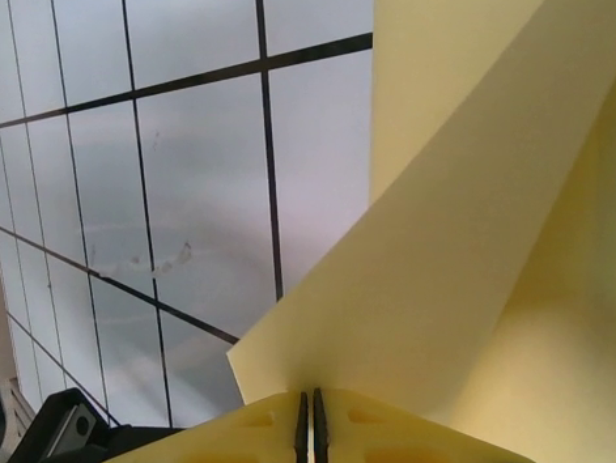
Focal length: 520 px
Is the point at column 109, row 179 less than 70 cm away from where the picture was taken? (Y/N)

Y.

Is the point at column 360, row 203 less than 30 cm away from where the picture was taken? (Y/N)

Y.

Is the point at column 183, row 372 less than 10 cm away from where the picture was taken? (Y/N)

N.

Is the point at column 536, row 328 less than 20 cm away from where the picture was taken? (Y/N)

Y.

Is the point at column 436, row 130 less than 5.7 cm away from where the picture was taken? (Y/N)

N.

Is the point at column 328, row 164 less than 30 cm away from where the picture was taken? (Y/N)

Y.

